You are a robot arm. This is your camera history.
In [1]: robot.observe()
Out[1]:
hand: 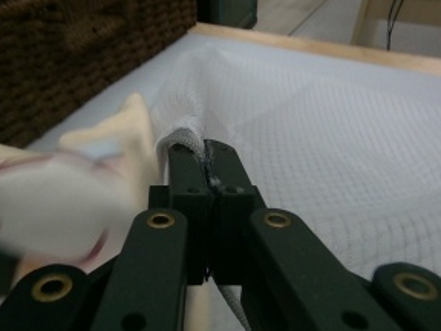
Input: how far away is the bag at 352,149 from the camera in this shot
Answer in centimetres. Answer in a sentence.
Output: Looking through the camera, the bag at 352,149 is about 27.5 cm away.
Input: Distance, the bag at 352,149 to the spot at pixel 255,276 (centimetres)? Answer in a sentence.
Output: The bag at 352,149 and the spot at pixel 255,276 sit about 22.4 cm from each other.
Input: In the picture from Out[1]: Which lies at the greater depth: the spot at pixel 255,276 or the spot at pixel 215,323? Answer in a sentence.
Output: Between the spot at pixel 215,323 and the spot at pixel 255,276, the one that lies farther from the camera is the spot at pixel 215,323.
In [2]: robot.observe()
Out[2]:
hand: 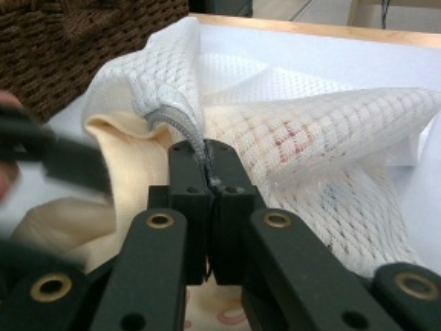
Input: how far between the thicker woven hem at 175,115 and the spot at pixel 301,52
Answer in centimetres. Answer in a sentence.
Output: The straight-line distance between the thicker woven hem at 175,115 and the spot at pixel 301,52 is 30.4 cm.
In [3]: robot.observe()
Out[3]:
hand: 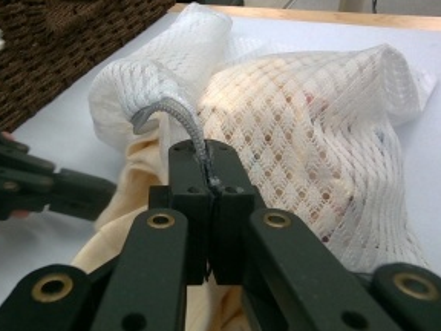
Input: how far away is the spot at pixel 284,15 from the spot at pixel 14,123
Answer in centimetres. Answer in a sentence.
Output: The distance separating the spot at pixel 14,123 and the spot at pixel 284,15 is roughly 35.7 cm.
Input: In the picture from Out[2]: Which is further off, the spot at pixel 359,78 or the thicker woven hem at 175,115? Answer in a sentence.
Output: Comparing how far the spot at pixel 359,78 and the thicker woven hem at 175,115 are from the camera, the farther is the spot at pixel 359,78.
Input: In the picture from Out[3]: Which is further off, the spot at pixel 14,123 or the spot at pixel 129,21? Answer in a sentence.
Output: Between the spot at pixel 14,123 and the spot at pixel 129,21, the more distant from the lens is the spot at pixel 129,21.
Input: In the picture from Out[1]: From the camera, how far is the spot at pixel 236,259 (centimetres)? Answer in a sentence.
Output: The spot at pixel 236,259 appears at a camera distance of 8.2 cm.
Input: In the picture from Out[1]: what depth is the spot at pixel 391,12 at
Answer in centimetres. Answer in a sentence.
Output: As far as I can tell, the spot at pixel 391,12 is 128.8 cm from the camera.
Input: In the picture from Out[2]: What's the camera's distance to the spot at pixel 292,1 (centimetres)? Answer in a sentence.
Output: As far as I can tell, the spot at pixel 292,1 is 226.1 cm from the camera.
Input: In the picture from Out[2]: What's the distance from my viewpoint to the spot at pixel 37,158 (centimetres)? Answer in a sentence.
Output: The distance from the camera to the spot at pixel 37,158 comes out to 14.9 cm.
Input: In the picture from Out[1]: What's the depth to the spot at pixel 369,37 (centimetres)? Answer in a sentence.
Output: The distance between the lens and the spot at pixel 369,37 is 141.0 cm.
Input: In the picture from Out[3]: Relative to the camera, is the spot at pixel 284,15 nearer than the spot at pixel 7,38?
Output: no
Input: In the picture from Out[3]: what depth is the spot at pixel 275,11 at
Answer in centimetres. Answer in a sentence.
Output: The range from the camera to the spot at pixel 275,11 is 46.6 cm.
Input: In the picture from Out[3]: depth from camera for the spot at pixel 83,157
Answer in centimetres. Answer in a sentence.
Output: Relative to the camera, the spot at pixel 83,157 sits at a depth of 26.2 cm.
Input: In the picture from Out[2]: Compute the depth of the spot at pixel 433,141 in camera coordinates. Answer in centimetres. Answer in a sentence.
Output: In camera coordinates, the spot at pixel 433,141 has a depth of 26.4 cm.
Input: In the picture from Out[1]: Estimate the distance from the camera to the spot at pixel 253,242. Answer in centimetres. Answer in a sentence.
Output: The spot at pixel 253,242 is at a depth of 7.2 cm.
